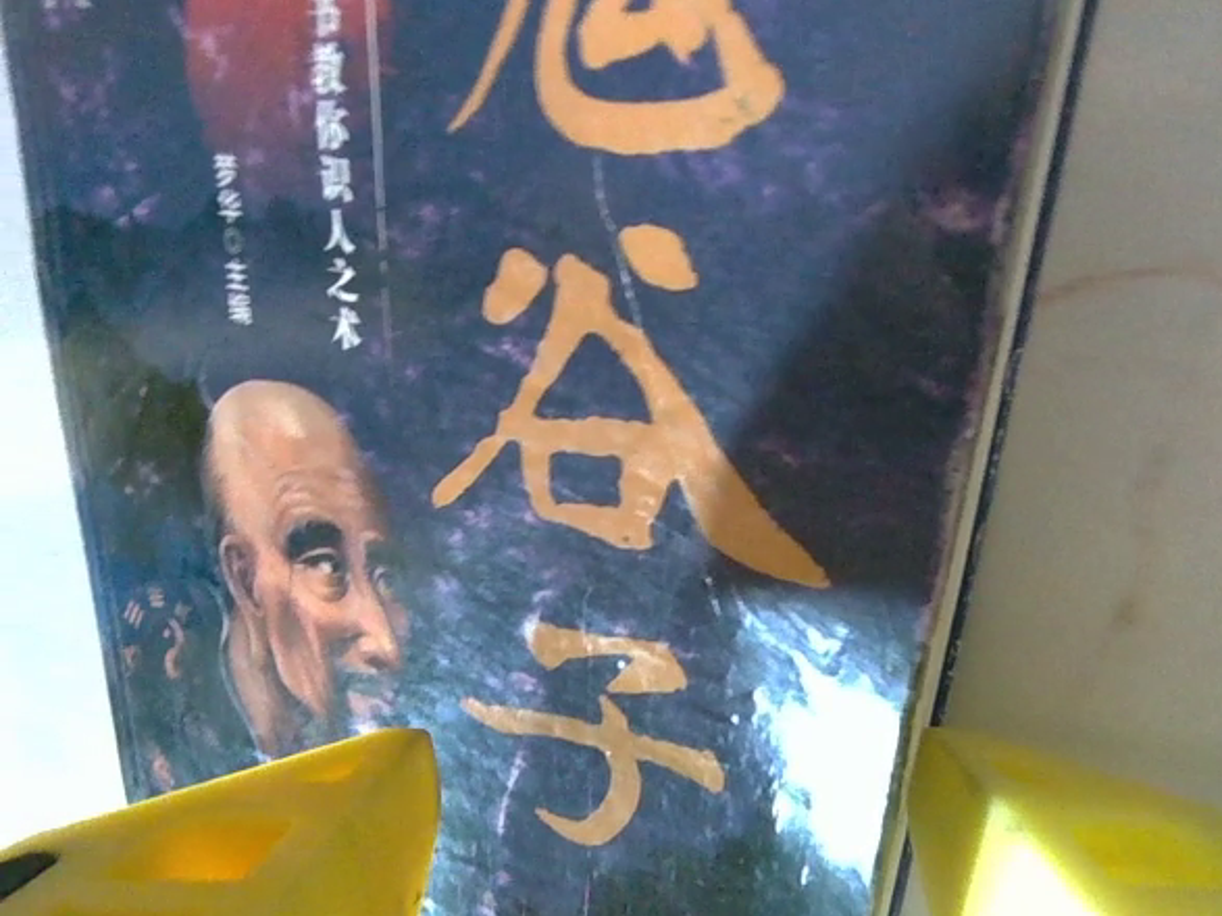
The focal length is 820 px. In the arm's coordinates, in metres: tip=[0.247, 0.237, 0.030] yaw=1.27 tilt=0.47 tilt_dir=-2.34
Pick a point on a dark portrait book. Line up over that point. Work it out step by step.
Dark portrait book: at (533, 344)
Spot straight below the gripper: (687, 753)
Error right in the picture ~ -0.019 m
Error up in the picture ~ 0.048 m
Picture right, in the arm's axes = (cos(yaw), sin(yaw)) = (cos(1.27), sin(1.27)) = (0.296, 0.955)
Picture up, in the arm's axes = (-sin(yaw), cos(yaw)) = (-0.955, 0.296)
Move = error right * picture right + error up * picture up = -0.019 * (0.296, 0.955) + 0.048 * (-0.955, 0.296) = (-0.051, -0.004) m
Target = tip + move = (0.247, 0.237) + (-0.051, -0.004) = (0.196, 0.233) m
Length of the move = sqrt((-0.051)**2 + (-0.004)**2) = 0.051 m
Lined up before the move (within 0.02 m)? 0.051 >= 0.02, so no
